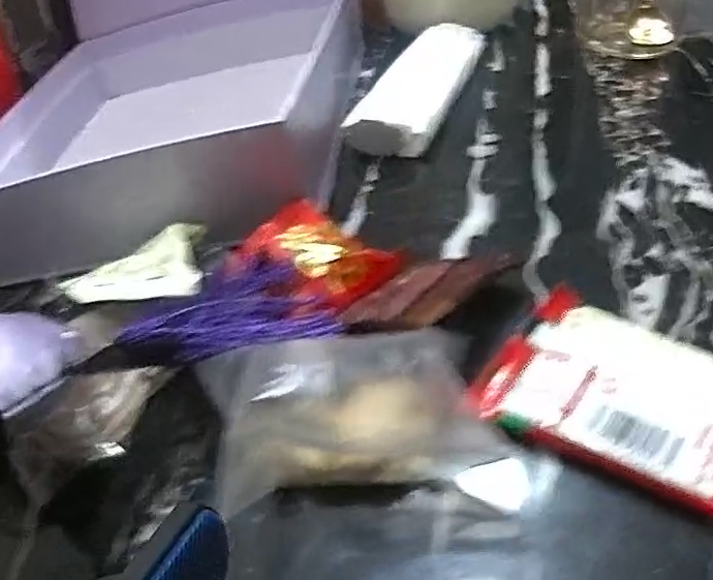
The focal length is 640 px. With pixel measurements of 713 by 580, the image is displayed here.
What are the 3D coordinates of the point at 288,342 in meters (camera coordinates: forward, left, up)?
(0.180, 0.019, -0.015)

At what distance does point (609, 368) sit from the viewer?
18.4 cm

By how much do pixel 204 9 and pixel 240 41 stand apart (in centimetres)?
3.8

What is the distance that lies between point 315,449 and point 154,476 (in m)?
0.077

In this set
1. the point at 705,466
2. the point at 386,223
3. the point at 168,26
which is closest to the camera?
the point at 705,466

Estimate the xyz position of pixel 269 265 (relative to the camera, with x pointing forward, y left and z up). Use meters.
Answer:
(0.227, 0.031, 0.009)

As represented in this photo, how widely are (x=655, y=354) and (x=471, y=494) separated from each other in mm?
73

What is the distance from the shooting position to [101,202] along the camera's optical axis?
0.919 feet

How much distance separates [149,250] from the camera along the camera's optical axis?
0.859ft

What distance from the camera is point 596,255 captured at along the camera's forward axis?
0.237 metres

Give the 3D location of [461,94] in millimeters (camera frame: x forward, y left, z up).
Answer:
(357, -58, 115)

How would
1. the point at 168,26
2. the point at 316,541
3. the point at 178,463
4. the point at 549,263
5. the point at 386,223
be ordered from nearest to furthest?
1. the point at 316,541
2. the point at 178,463
3. the point at 549,263
4. the point at 386,223
5. the point at 168,26

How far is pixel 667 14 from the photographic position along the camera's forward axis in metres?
0.333

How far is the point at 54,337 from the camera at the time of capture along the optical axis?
0.650 ft

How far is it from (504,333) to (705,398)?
0.244 ft

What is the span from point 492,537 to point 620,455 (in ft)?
0.141

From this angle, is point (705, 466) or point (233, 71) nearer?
point (705, 466)

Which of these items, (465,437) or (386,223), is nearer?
(465,437)

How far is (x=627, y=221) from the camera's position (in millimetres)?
247

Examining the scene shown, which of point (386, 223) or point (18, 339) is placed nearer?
point (18, 339)

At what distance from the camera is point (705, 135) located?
28.4cm

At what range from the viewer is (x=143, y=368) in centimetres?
21.8

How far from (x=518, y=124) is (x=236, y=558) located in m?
0.252
